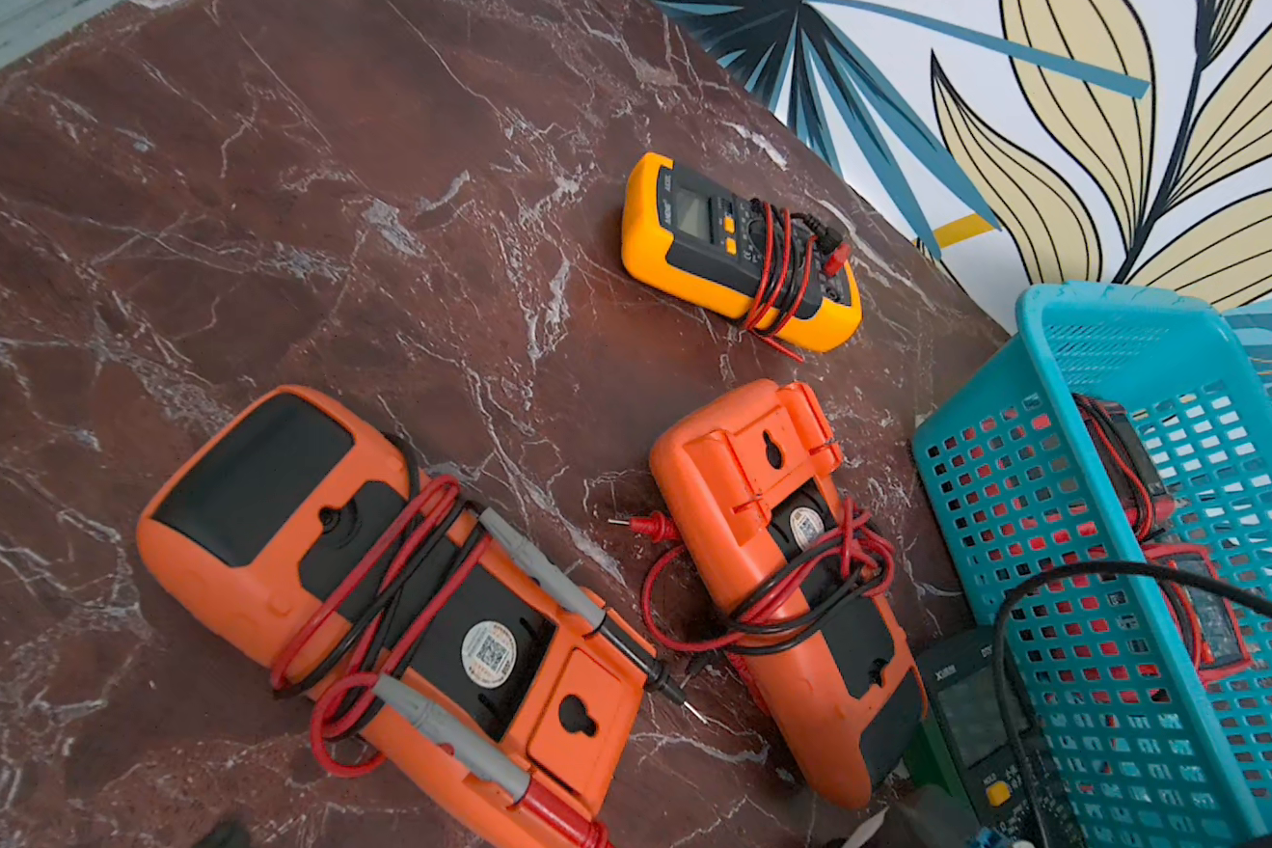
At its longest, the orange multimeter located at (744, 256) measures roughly 14cm.
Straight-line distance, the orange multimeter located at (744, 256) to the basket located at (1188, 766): 30cm.
